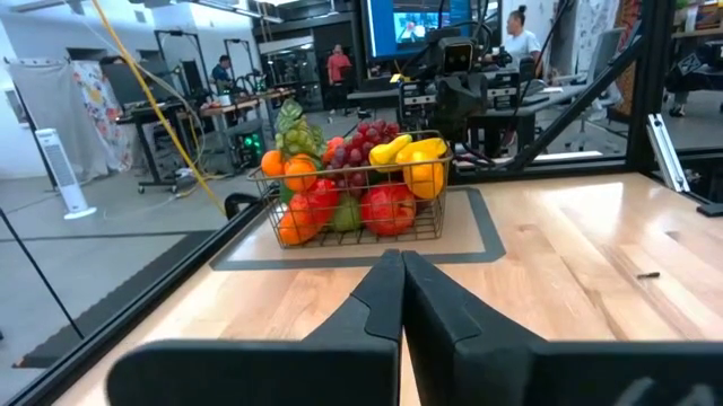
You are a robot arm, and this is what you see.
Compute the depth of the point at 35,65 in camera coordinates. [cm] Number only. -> 453.9
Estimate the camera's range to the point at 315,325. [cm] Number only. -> 37.8
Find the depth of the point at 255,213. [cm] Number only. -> 70.7
